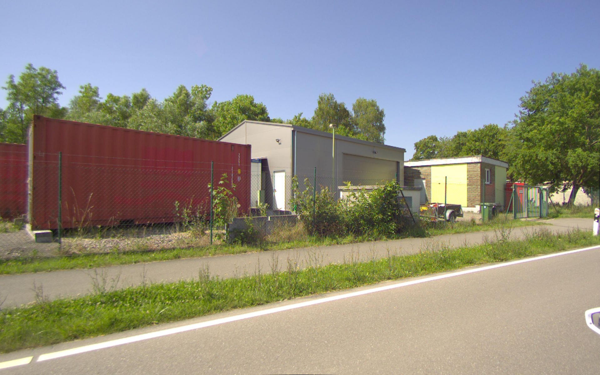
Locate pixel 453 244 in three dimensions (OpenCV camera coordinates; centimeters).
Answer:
(383, 134, 781)

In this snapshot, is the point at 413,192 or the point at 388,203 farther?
the point at 413,192

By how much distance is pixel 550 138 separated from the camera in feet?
94.8

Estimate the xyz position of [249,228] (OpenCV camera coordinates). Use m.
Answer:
(-1.40, 0.98, 8.17)

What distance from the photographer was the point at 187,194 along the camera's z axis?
968 centimetres

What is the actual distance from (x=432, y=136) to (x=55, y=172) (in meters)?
76.2

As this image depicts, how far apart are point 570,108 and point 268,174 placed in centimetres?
2780

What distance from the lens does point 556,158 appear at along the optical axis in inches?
1308

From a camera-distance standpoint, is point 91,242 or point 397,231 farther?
point 397,231

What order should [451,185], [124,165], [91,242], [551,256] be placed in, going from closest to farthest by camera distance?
1. [91,242]
2. [551,256]
3. [124,165]
4. [451,185]

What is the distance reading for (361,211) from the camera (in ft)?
33.5

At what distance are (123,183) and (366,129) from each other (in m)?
49.0

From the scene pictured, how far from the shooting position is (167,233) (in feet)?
26.7

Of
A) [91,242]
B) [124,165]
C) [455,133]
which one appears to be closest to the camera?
[91,242]

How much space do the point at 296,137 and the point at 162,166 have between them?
8730 mm

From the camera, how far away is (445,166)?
23391mm

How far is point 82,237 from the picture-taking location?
7.36 meters

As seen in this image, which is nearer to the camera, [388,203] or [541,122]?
[388,203]

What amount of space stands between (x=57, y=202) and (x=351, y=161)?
16.1 m

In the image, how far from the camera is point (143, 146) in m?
8.78

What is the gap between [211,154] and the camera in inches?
404

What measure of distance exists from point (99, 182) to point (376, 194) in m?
8.21

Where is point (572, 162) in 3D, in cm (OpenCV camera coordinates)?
(2601, -256, 2963)
